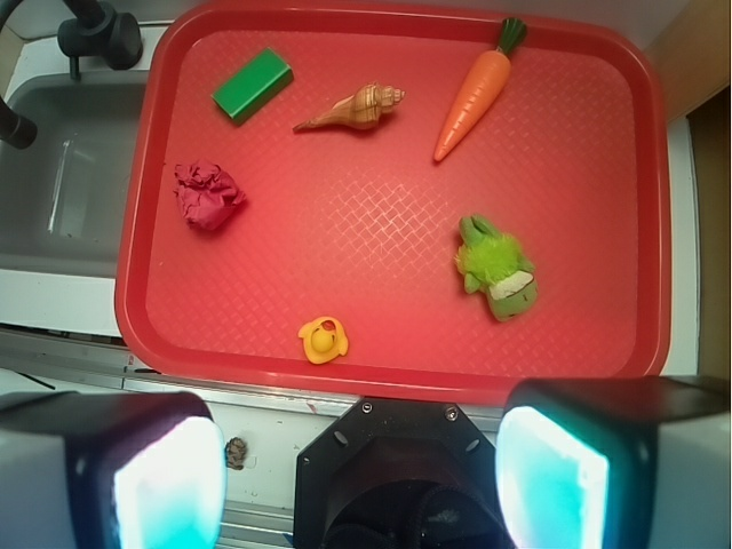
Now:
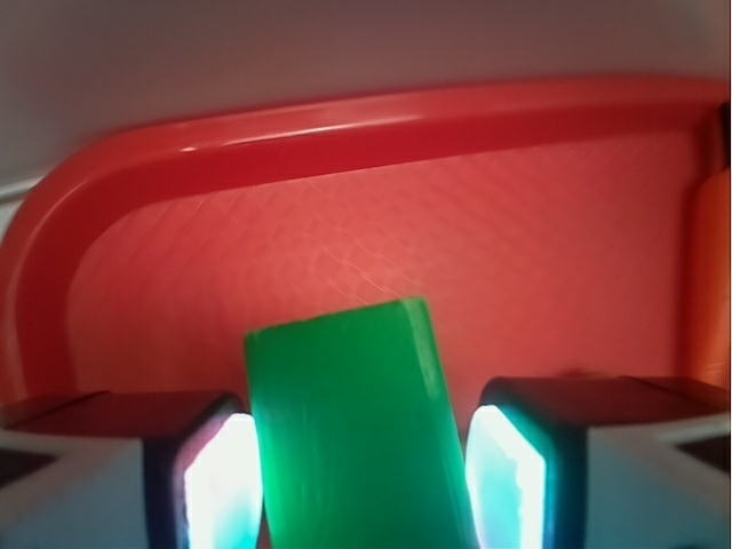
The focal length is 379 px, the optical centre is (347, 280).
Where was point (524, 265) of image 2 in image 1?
[358, 80]
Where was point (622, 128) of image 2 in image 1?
[429, 38]
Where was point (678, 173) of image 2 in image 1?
[459, 64]
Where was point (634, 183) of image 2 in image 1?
[427, 62]
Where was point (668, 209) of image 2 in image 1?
[445, 78]
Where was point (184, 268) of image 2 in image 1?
[233, 50]
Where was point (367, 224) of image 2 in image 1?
[301, 51]
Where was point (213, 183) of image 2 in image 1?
[252, 25]
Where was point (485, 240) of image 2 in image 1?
[345, 67]
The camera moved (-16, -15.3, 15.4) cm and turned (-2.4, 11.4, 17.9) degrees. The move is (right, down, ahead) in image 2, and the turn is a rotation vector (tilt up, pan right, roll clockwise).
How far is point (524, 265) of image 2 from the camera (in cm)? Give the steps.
Same point in image 1: (358, 80)
Lens distortion: small
Without the rotation = (358, 80) rotated by (2.4, -11.4, -17.9) degrees = (214, 72)
Disparity in x = 214 - 524 = -310 px
Pixels from centre = 214 - 347 = -133 px
Depth = (focal length × move right - pixels from centre × move ahead) / disparity = (379 × (-16) - (-133) × 15.4) / (-310) = (-6064 - (-2048.2)) / (-310) = -4015.8 / (-310) = 13.0 cm
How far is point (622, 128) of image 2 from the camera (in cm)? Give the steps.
Same point in image 1: (429, 38)
Lens distortion: too large to triangulate
Estimated depth ≈ 13.3 cm
